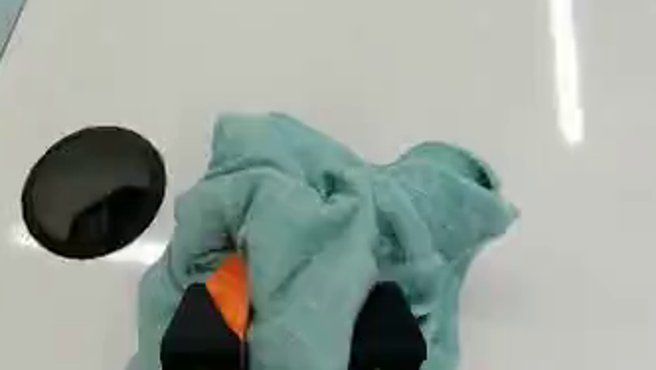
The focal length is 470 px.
How wide must the gripper open to fit around the round black cap? 9.0 cm
What depth does the camera see the round black cap at? 28.9 cm
